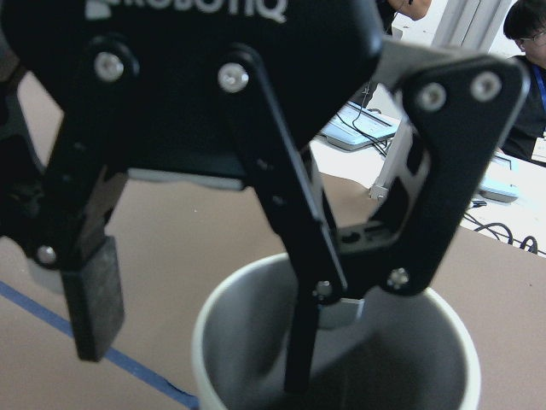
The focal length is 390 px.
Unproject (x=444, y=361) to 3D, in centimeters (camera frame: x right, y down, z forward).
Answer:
(5.4, 5.0, 12.4)

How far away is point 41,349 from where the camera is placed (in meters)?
0.297

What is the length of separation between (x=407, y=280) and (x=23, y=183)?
4.20 inches

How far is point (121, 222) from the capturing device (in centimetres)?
43.3

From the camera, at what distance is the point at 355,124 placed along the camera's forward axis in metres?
1.007

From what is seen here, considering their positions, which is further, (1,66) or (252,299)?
(252,299)

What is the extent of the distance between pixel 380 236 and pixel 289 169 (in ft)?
0.109

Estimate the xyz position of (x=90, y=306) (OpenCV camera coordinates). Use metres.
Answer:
(-0.055, 0.031, 0.118)

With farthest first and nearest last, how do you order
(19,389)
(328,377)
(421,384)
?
(19,389), (328,377), (421,384)

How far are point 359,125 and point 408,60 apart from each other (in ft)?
3.126

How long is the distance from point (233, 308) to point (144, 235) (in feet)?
1.012

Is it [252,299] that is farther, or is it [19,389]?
[19,389]

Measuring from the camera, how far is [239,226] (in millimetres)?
466

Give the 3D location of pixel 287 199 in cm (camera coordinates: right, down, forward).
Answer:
(0.3, -0.1, 9.6)

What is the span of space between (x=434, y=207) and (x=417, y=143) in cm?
1.6

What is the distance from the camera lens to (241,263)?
415 mm

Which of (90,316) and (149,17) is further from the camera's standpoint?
(90,316)

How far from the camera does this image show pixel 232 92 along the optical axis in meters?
0.085

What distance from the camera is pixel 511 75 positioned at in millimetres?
81

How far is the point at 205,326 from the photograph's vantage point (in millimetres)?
122

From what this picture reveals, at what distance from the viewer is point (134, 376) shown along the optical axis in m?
0.294

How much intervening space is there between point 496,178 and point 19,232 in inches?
38.29

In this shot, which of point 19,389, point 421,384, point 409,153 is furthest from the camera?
point 19,389
